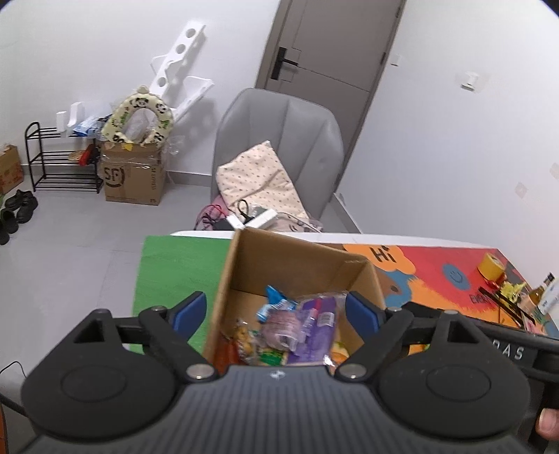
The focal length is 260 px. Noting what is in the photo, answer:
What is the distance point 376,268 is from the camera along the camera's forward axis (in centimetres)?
45.5

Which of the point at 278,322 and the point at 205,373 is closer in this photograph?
the point at 205,373

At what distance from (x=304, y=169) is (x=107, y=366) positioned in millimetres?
981

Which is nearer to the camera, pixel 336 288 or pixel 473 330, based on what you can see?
pixel 473 330

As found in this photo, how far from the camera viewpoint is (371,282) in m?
0.270

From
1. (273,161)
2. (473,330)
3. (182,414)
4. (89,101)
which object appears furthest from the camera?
(89,101)

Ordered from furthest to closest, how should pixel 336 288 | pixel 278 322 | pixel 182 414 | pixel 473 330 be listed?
1. pixel 336 288
2. pixel 278 322
3. pixel 473 330
4. pixel 182 414

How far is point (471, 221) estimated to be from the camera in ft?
3.171

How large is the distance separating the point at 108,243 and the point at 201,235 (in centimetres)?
115.6

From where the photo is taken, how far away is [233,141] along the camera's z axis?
33.78 inches

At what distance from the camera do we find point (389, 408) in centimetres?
4.4

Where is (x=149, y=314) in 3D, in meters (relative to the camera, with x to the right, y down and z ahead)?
(-0.050, 0.032, 0.090)

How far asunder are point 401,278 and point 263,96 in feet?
2.578

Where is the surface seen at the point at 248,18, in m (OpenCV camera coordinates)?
(-0.175, -1.356, 1.214)

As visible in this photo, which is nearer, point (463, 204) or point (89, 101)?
point (463, 204)

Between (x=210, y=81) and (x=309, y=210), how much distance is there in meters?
0.966

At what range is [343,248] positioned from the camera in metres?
0.478

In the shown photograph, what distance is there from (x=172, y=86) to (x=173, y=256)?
1499 millimetres

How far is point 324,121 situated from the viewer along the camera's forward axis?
0.917 meters

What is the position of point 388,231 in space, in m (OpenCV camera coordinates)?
(0.713, -0.012, 1.543)

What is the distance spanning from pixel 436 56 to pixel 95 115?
7.310 feet

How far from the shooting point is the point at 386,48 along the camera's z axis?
1459 millimetres

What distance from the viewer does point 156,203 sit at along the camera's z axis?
157.2cm
